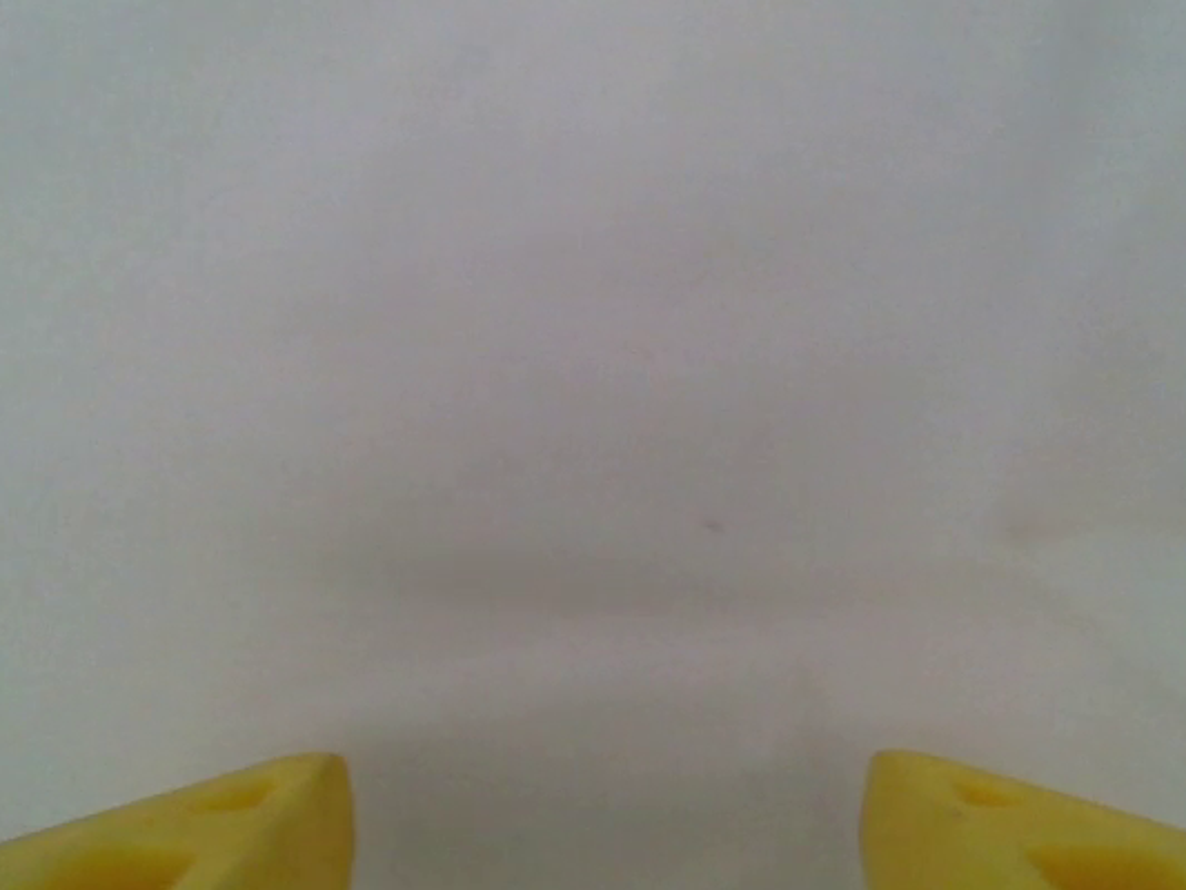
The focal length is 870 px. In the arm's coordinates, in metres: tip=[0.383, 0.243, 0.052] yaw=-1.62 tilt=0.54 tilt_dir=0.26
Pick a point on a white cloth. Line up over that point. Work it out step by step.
White cloth: at (604, 388)
Where the gripper would land: (649, 718)
Offset right in the image ≈ -0.006 m
Offset up in the image ≈ 0.049 m
Image right, in the arm's axes = (cos(yaw), sin(yaw)) = (cos(-1.62), sin(-1.62)) = (-0.049, -0.999)
Image up, in the arm's axes = (-sin(yaw), cos(yaw)) = (0.999, -0.049)
Move = offset right × image right + offset up × image up = -0.006 × (-0.049, -0.999) + 0.049 × (0.999, -0.049) = (0.049, 0.004) m
Target = tip + move = (0.383, 0.243) + (0.049, 0.004) = (0.432, 0.247) m
Length of the move = √(0.049² + 0.004²) = 0.049 m
Lined up before moving (within 0.02 m)? 0.049 ≥ 0.02, so no
